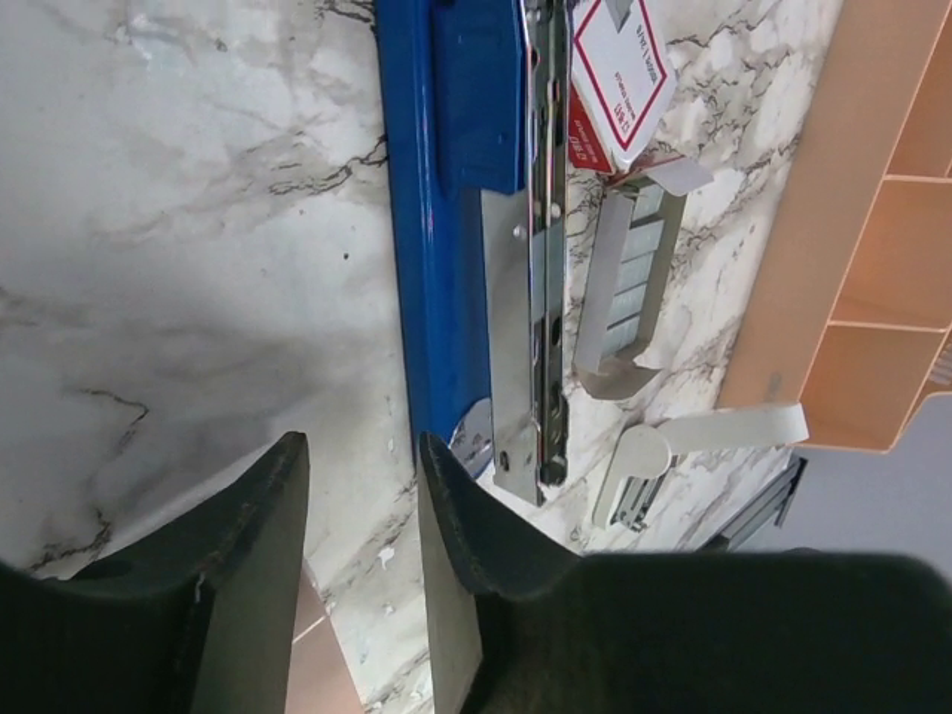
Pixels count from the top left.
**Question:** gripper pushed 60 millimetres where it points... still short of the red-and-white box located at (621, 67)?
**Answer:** yes

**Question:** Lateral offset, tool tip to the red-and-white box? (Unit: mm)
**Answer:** 69 right

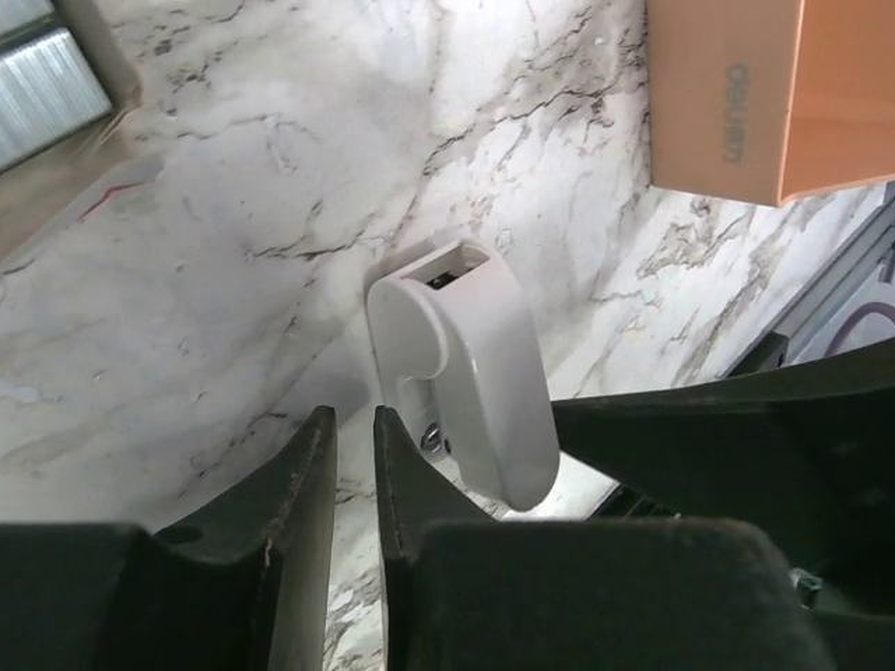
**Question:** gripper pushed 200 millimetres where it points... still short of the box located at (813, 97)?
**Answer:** no

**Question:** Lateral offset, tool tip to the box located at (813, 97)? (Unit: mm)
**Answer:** 162 right

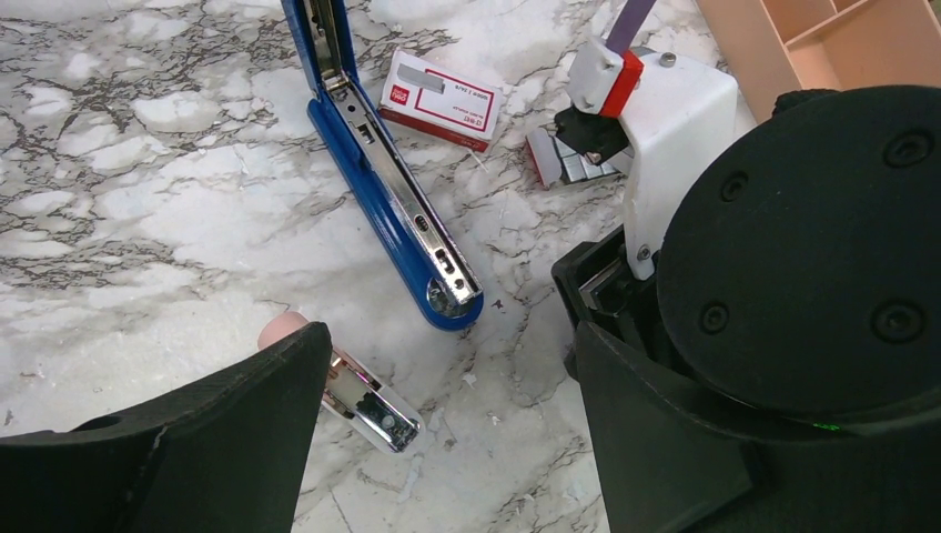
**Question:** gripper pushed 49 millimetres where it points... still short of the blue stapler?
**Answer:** yes

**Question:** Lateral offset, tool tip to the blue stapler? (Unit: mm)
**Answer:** 21 left

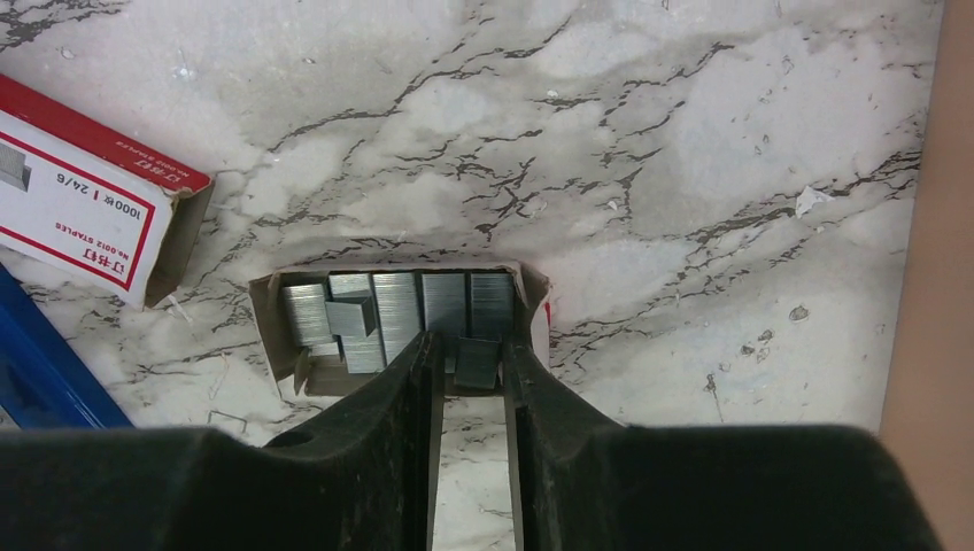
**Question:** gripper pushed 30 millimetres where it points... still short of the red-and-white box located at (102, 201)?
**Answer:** no

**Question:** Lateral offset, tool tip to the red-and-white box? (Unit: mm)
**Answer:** 92 left

